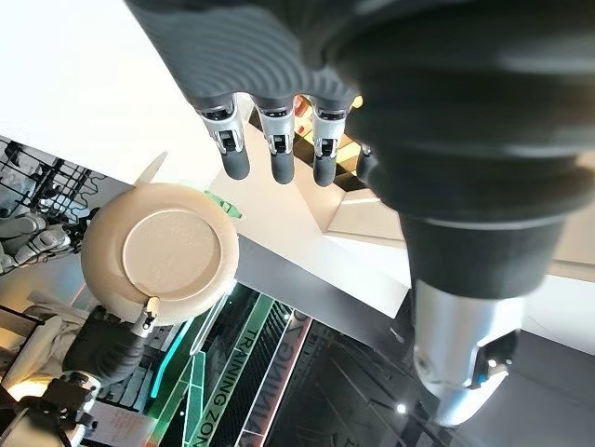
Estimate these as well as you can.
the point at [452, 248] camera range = 68mm.
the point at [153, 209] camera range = 356mm.
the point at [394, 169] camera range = 63mm.
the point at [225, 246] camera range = 399mm.
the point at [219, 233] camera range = 394mm.
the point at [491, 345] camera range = 85mm.
